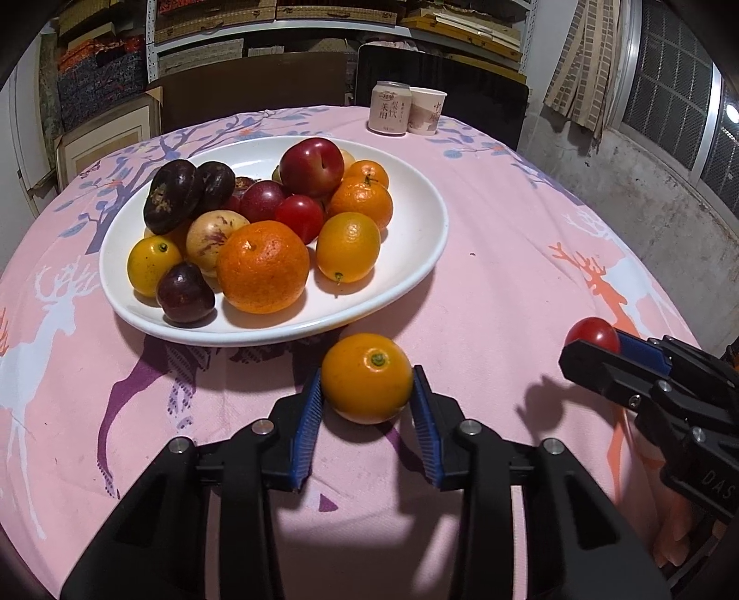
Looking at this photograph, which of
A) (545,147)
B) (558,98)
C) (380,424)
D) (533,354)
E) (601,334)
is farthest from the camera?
(545,147)

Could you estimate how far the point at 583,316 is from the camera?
170 millimetres

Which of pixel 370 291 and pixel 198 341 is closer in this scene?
pixel 198 341

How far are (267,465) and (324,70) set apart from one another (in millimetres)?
1371

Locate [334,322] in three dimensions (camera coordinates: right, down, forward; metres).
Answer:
(-0.012, 0.007, 0.113)

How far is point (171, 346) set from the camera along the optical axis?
0.14m

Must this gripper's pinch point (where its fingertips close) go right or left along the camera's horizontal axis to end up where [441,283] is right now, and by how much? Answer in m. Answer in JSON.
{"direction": "right", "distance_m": 0.052}

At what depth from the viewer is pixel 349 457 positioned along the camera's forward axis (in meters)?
0.11

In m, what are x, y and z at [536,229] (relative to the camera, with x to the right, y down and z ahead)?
(0.176, -0.077, 0.247)

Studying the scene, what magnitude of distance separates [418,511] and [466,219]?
0.23 metres

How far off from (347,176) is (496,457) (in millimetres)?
204

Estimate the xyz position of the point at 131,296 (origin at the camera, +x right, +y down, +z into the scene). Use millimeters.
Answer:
(-134, -4, 122)

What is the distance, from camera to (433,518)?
0.10 metres

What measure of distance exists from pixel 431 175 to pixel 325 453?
12.14 inches

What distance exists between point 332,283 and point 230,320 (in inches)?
2.45

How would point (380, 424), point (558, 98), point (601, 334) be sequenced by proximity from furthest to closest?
point (558, 98) → point (380, 424) → point (601, 334)

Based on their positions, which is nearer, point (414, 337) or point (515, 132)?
point (414, 337)

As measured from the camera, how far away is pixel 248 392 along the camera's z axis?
0.411 ft

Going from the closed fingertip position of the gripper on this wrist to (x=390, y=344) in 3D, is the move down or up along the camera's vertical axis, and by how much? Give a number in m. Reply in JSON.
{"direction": "up", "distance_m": 0.019}

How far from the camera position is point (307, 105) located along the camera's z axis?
1019 mm

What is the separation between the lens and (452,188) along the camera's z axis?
288 millimetres

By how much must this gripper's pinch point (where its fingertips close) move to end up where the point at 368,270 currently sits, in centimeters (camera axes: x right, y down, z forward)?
(0.2, -5.4, 3.0)

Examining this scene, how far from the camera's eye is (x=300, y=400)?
0.09 m

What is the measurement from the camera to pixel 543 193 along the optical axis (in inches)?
12.65

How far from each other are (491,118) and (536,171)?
1.21 metres

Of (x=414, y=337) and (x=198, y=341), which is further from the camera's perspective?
(x=414, y=337)

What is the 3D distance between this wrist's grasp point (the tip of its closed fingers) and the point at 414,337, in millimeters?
42
